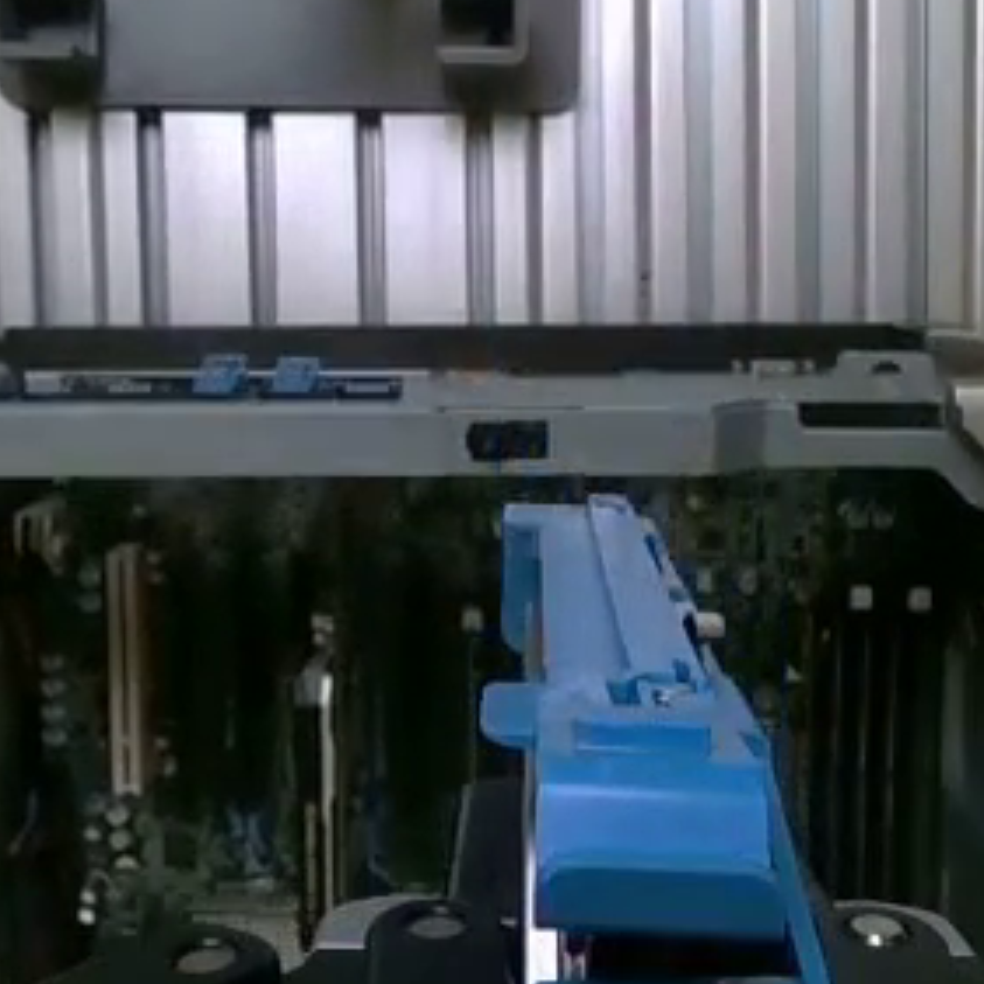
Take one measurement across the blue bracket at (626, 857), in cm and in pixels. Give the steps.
Real span ≈ 2.2 cm
Edges: (533, 872), (785, 832)
Span in pixels = √((785 − 533)² + (872 − 832)²) = 255 px
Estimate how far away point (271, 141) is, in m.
0.50
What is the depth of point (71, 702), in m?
0.49
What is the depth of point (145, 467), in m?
0.33
